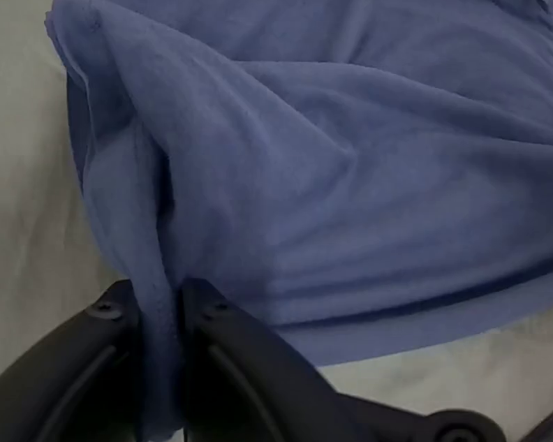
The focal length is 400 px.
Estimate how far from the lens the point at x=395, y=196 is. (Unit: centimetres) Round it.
about 19 cm
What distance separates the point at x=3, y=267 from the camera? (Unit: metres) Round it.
about 0.13 m
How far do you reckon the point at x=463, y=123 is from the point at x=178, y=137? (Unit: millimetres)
about 178 mm
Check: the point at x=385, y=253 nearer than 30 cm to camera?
yes
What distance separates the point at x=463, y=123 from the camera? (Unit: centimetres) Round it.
about 22 cm
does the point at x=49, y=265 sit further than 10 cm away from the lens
yes
